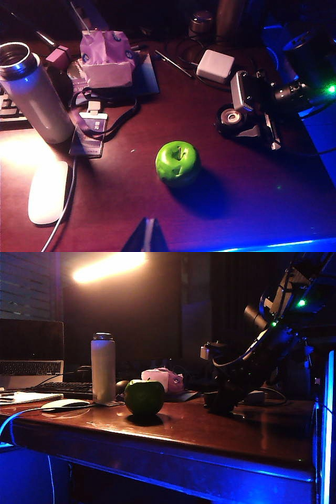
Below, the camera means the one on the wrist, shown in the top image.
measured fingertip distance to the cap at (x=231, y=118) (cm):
41.6
